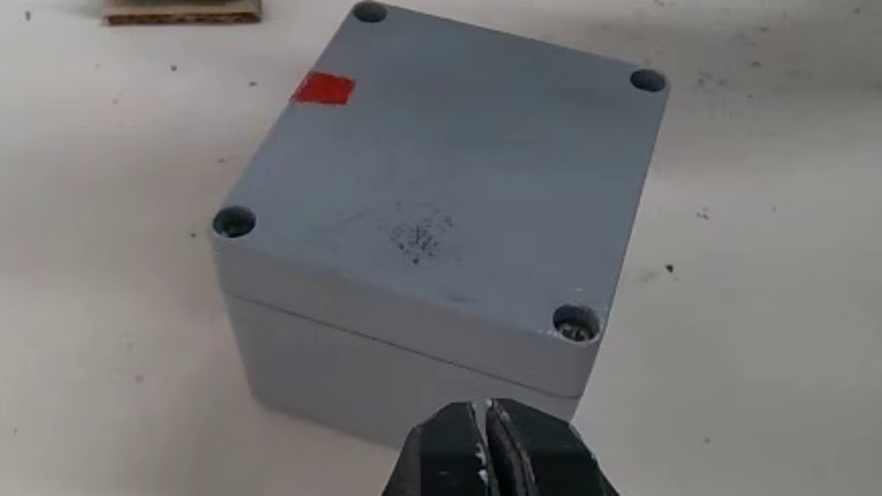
**Can you tell how far the lid is from the camera? A rough figure will do.**
~15 cm

**What's the minimum gripper opening that fits around the lid? A rough figure will do.**
~7 cm

